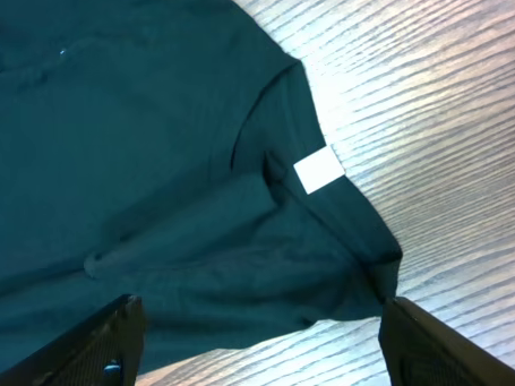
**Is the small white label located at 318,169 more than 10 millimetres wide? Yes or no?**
Yes.

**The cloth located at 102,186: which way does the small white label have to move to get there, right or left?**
Left.

